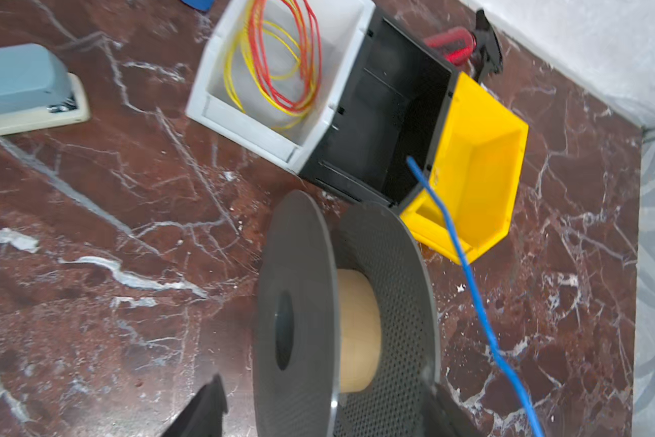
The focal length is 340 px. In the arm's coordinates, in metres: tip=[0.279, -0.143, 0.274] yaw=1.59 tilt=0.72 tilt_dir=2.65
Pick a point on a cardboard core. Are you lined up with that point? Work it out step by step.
Cardboard core: pixel (355, 293)
Spot straight below the gripper: (211, 303)
Offset right in the image ≈ 0.083 m
Offset up in the image ≈ 0.016 m
Image right, in the arm's axes = (cos(yaw), sin(yaw)) = (cos(1.59), sin(1.59)) = (-0.019, 1.000)
Image up, in the arm's axes = (-sin(yaw), cos(yaw)) = (-1.000, -0.019)
Move = offset right * image right + offset up * image up = 0.083 * (-0.019, 1.000) + 0.016 * (-1.000, -0.019) = (-0.018, 0.083) m
New position = tip + move = (0.279, -0.143) + (-0.018, 0.083) = (0.261, -0.060) m
Distance to move = sqrt((-0.018)^2 + 0.083^2) = 0.085 m
Lined up (within 0.02 m)? 0.085 >= 0.02, so no
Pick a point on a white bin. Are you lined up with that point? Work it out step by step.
White bin: pixel (342, 8)
Spot straight below the gripper: (211, 303)
Offset right in the image ≈ 0.115 m
Offset up in the image ≈ 0.287 m
Image right, in the arm's axes = (cos(yaw), sin(yaw)) = (cos(1.59), sin(1.59)) = (-0.019, 1.000)
Image up, in the arm's axes = (-sin(yaw), cos(yaw)) = (-1.000, -0.019)
Move = offset right * image right + offset up * image up = 0.115 * (-0.019, 1.000) + 0.287 * (-1.000, -0.019) = (-0.289, 0.110) m
New position = tip + move = (0.279, -0.143) + (-0.289, 0.110) = (-0.010, -0.033) m
Distance to move = sqrt((-0.289)^2 + 0.110^2) = 0.309 m
Lined up (within 0.02 m)? 0.309 >= 0.02, so no
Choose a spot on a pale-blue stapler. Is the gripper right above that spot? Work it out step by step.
Pale-blue stapler: pixel (7, 90)
Spot straight below the gripper: (211, 303)
Offset right in the image ≈ -0.152 m
Offset up in the image ≈ 0.152 m
Image right, in the arm's axes = (cos(yaw), sin(yaw)) = (cos(1.59), sin(1.59)) = (-0.019, 1.000)
Image up, in the arm's axes = (-sin(yaw), cos(yaw)) = (-1.000, -0.019)
Move = offset right * image right + offset up * image up = -0.152 * (-0.019, 1.000) + 0.152 * (-1.000, -0.019) = (-0.149, -0.155) m
New position = tip + move = (0.279, -0.143) + (-0.149, -0.155) = (0.130, -0.298) m
Distance to move = sqrt((-0.149)^2 + (-0.155)^2) = 0.215 m
Lined up (within 0.02 m)? 0.215 >= 0.02, so no
